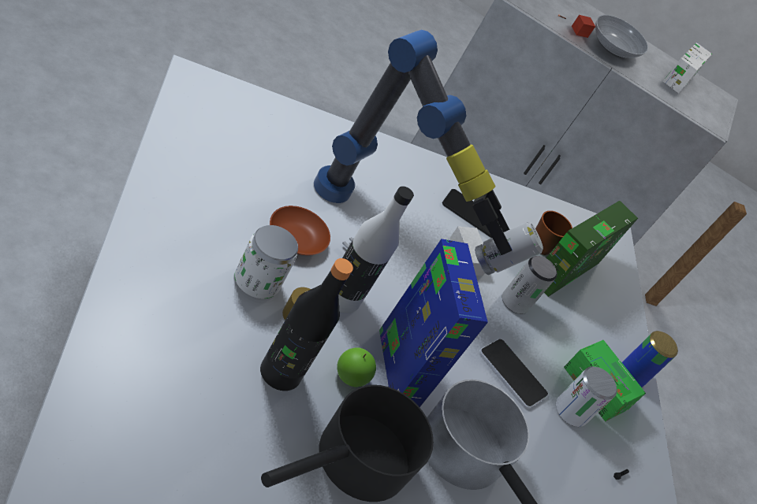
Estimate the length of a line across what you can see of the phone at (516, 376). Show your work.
Actual size ≈ 14.9 cm
Edges: (489, 344), (538, 402)
Size in pixels = √((538 − 489)² + (402 − 344)²) = 76 px
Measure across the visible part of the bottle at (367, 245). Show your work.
Actual size ≈ 7.3 cm
Edges: (354, 237), (389, 259)
Size in pixels = √((389 − 354)² + (259 − 237)²) = 41 px
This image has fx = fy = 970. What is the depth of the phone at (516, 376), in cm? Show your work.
Depth = focal length × actual size ÷ size in pixels = 970 × 14.9 ÷ 76 = 190.2 cm
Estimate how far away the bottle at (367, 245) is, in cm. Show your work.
Depth = focal length × actual size ÷ size in pixels = 970 × 7.3 ÷ 41 = 172.7 cm
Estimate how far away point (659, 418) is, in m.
2.010
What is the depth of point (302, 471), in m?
1.461
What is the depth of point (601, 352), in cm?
196.9
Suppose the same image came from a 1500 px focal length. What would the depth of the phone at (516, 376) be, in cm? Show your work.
Depth = focal length × actual size ÷ size in pixels = 1500 × 14.9 ÷ 76 = 294.1 cm
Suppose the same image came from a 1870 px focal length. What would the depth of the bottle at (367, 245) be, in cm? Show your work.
Depth = focal length × actual size ÷ size in pixels = 1870 × 7.3 ÷ 41 = 333.0 cm
